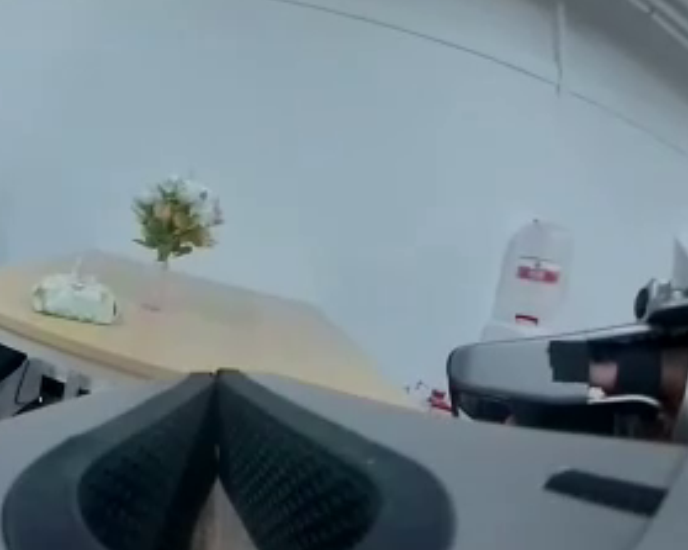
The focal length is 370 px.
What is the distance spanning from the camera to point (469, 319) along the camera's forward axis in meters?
1.93

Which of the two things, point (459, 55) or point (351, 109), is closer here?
point (351, 109)

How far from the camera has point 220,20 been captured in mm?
1398

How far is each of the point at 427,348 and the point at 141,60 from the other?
1.92 m

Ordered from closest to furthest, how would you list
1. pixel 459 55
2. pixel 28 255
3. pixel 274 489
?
pixel 274 489 → pixel 28 255 → pixel 459 55

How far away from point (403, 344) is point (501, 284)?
22.86 inches

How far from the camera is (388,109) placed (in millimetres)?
1676

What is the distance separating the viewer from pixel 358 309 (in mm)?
1741

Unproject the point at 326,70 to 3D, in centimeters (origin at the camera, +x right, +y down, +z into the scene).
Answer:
(-3.6, -92.9, 157.0)

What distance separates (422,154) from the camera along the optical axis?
1749 mm

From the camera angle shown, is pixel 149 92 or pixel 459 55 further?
pixel 459 55

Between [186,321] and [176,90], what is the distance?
1132 mm

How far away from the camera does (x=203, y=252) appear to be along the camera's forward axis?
1.51 metres

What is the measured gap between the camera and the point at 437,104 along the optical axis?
175.2cm

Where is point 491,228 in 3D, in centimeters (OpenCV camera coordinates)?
(73.9, -21.3, 190.5)

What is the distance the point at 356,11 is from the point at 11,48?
1778 millimetres

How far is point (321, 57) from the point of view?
1557 mm

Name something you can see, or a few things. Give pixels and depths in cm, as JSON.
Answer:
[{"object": "pack", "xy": [77, 297], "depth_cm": 57.9}]
